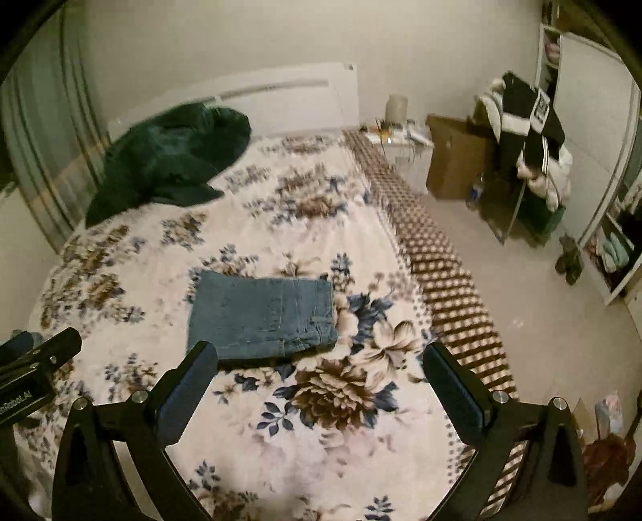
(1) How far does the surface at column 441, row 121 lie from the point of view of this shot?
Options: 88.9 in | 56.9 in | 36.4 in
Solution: 56.9 in
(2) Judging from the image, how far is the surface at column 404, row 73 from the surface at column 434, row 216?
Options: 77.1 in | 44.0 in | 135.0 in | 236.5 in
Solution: 44.0 in
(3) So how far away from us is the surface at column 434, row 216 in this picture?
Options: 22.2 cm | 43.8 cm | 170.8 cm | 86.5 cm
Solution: 170.8 cm
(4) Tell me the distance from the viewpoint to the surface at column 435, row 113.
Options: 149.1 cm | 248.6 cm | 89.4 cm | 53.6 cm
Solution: 149.1 cm
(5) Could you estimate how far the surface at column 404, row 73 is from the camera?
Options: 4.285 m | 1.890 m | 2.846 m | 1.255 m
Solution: 1.255 m
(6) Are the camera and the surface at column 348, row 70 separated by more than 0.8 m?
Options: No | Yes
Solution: Yes
